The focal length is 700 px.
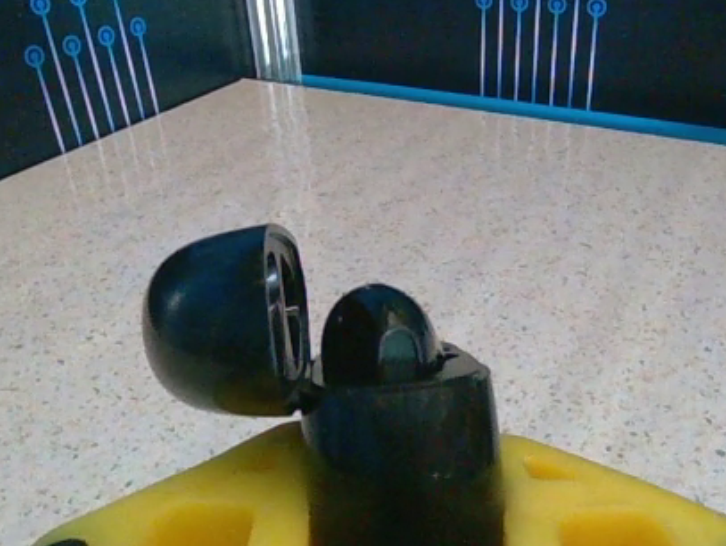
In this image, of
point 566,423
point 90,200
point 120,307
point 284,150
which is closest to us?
point 566,423

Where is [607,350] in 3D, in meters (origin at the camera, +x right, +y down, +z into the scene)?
(0.119, 0.038, 0.335)

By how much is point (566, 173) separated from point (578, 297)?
0.163 m

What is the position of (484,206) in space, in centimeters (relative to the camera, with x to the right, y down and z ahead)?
(8.4, -4.6, 47.5)

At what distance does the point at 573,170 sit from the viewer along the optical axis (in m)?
0.513

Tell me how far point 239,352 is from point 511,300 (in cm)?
32.3

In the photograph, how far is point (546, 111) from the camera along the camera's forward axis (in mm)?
653

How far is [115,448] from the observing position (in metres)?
0.309

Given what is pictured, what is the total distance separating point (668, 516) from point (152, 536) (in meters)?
0.048

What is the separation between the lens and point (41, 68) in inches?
23.00

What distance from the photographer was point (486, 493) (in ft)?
0.216

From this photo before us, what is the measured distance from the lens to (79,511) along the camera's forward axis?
28.2cm

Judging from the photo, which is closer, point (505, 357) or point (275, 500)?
point (275, 500)

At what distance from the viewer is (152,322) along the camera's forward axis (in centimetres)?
7.2

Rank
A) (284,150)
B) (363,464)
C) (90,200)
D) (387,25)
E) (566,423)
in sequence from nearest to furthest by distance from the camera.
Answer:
(363,464) < (566,423) < (90,200) < (284,150) < (387,25)

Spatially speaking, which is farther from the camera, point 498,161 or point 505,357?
point 498,161

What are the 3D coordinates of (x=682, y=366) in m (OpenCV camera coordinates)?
(0.150, 0.044, 0.321)

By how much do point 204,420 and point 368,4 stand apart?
53.5 cm

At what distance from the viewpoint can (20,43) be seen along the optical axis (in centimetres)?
56.3

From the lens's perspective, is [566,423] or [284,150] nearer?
[566,423]

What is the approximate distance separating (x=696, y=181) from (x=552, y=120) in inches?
7.50

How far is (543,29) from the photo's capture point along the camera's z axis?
629 millimetres

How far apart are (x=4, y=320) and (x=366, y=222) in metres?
0.222
